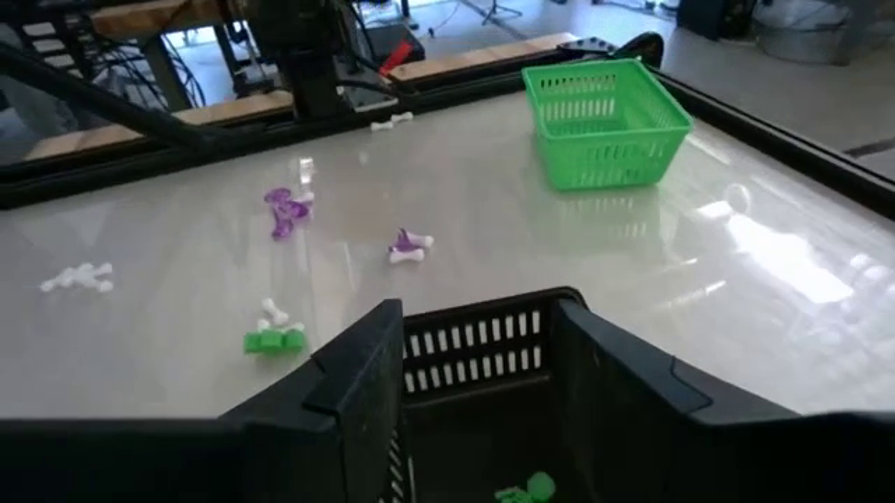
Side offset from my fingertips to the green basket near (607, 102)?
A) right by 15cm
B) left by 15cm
A

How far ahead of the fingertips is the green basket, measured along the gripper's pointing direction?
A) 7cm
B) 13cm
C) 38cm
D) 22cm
C

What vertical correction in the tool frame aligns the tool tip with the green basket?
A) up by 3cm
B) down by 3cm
A

